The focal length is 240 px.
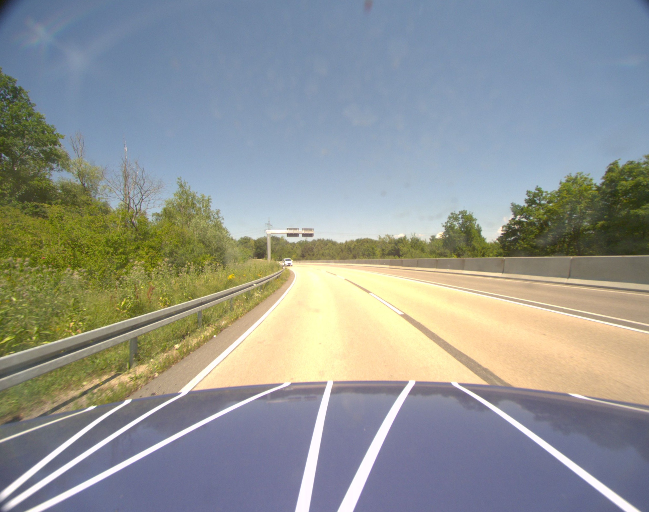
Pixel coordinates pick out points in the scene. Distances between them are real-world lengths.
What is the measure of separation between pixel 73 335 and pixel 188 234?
19442 mm

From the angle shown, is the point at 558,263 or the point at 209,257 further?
the point at 209,257

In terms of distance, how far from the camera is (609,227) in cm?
1624

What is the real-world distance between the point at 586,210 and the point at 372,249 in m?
43.5

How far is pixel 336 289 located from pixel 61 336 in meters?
9.99

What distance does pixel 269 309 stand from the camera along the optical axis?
843 cm

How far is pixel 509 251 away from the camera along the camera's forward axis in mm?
24769

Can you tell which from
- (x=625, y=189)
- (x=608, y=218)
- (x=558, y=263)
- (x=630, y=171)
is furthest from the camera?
(x=608, y=218)

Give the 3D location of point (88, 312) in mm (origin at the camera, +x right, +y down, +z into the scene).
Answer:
(-5395, 1298, 5662)

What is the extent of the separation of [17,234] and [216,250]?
518 inches

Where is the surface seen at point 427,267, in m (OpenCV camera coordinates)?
(9.46, 1.08, 21.91)

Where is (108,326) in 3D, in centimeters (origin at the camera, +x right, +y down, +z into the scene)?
(-450, 147, 514)

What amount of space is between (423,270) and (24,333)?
75.2 feet

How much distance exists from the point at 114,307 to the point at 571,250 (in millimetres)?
29285

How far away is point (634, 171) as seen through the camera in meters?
14.7

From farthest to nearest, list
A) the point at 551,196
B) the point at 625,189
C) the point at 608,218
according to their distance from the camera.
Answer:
the point at 551,196 > the point at 608,218 > the point at 625,189

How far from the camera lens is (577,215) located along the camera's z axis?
2097cm

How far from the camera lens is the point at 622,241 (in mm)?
13577

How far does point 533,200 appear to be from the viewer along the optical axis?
2254 centimetres

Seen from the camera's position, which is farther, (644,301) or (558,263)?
(558,263)

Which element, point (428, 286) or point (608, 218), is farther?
point (608, 218)

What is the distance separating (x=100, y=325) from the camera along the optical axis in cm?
509

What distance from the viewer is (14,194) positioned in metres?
14.5
